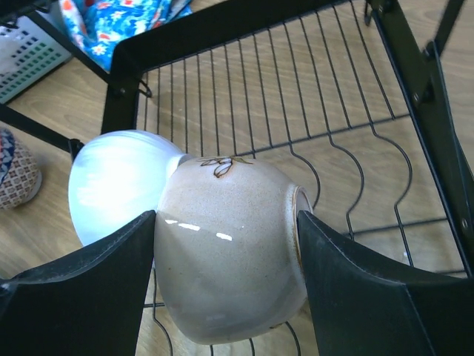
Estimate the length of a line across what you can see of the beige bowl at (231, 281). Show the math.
Real size ≈ 6.7 cm
Opposite edges: (155, 246), (298, 255)
Apparent size = √((298 - 155)² + (255 - 246)²) = 143 px
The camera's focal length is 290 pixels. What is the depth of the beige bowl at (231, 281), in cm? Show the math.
Depth = focal length × real size / apparent size = 290 × 6.7 / 143 = 13.6 cm
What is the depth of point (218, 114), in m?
0.335
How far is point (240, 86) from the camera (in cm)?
33.8
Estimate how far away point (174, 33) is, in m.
0.322
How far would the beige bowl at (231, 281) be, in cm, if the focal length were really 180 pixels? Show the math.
Depth = focal length × real size / apparent size = 180 × 6.7 / 143 = 8.4 cm
